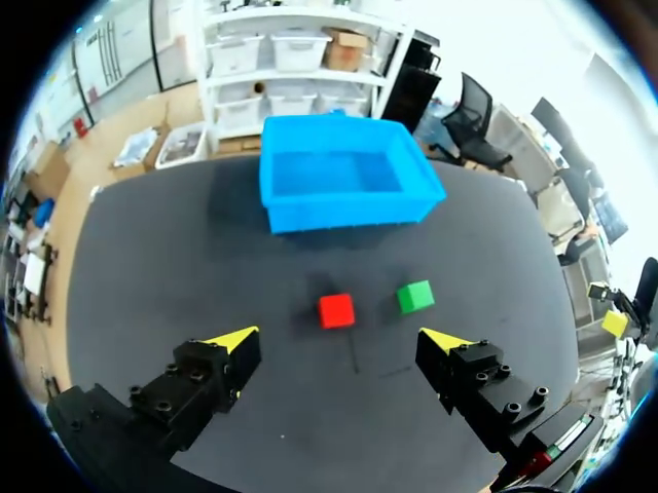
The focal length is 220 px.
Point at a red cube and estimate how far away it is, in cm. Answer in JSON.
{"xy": [336, 308], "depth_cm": 21.2}
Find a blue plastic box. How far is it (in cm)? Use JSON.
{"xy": [334, 169], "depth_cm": 32.8}
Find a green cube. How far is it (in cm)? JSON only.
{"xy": [414, 297], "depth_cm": 23.5}
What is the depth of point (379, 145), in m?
0.348
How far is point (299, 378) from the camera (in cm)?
19.8
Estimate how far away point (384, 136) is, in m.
0.330
